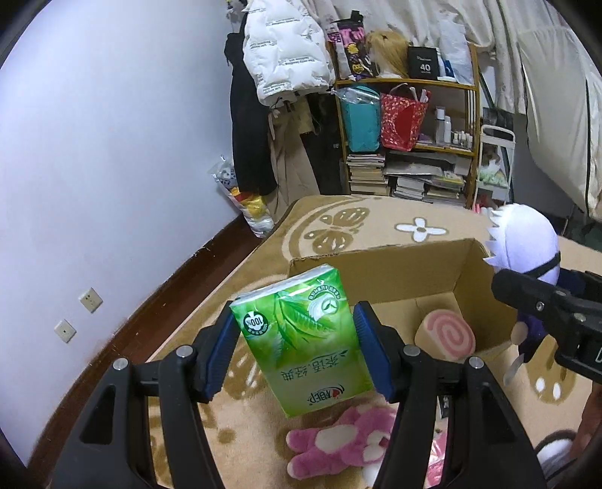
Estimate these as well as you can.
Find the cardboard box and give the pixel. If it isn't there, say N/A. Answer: column 395, row 271
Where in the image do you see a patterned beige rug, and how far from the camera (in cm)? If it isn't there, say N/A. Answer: column 376, row 226, 47.5 cm
